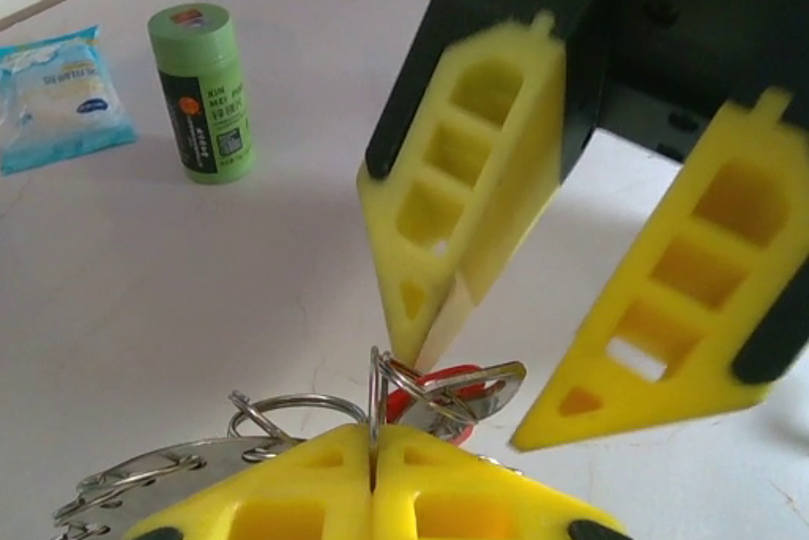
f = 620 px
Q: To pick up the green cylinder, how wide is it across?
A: 4.8 centimetres
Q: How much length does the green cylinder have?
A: 11.3 centimetres
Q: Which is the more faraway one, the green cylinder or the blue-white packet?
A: The blue-white packet
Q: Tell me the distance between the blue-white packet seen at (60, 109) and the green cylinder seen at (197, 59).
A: 17.4 centimetres
